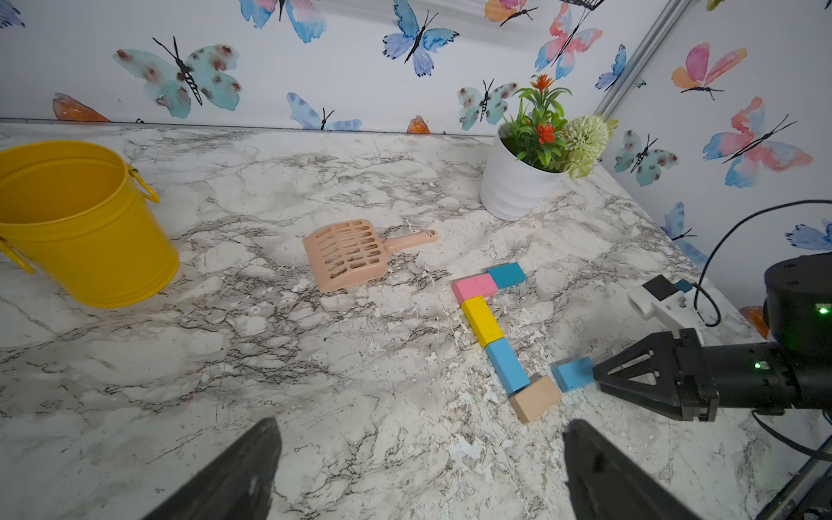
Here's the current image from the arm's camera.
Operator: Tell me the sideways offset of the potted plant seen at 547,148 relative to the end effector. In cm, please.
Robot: 18.6 cm to the right.
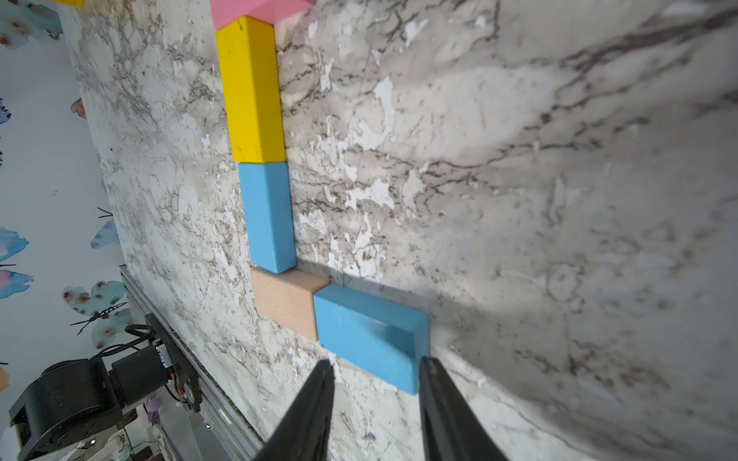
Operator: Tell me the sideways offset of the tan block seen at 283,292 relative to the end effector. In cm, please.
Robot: 5.1 cm to the left.
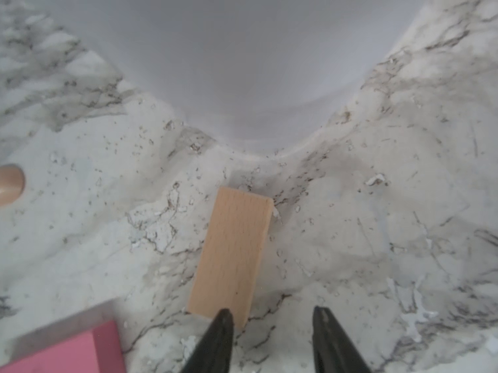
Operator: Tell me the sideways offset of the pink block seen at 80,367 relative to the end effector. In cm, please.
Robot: 8.7 cm to the left.
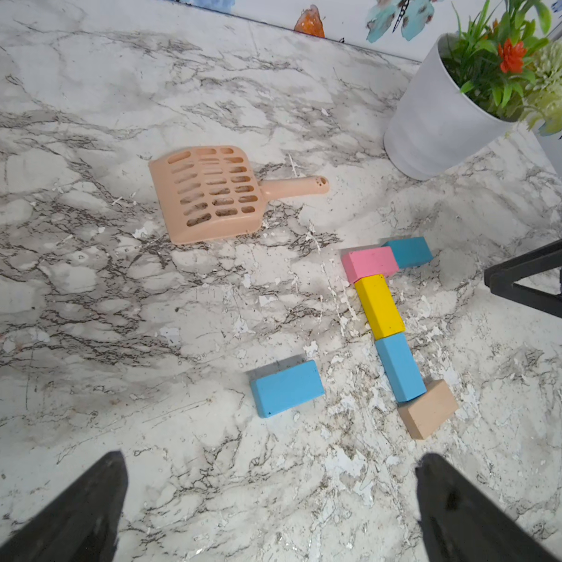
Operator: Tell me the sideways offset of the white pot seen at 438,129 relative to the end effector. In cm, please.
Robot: 19.9 cm to the right.
